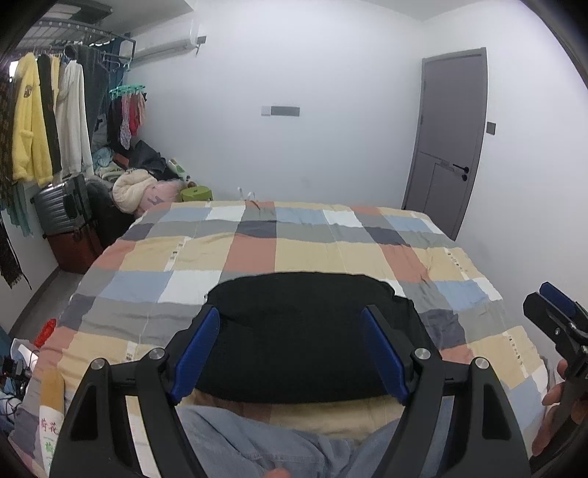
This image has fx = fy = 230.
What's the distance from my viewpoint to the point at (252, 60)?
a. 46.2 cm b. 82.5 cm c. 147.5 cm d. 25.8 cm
c
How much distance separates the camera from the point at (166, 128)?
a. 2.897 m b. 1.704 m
b
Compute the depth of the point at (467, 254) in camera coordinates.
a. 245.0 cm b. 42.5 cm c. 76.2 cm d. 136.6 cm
d
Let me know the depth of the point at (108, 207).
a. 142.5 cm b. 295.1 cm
a
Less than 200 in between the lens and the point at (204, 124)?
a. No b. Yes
b
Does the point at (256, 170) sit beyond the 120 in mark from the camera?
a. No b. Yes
a
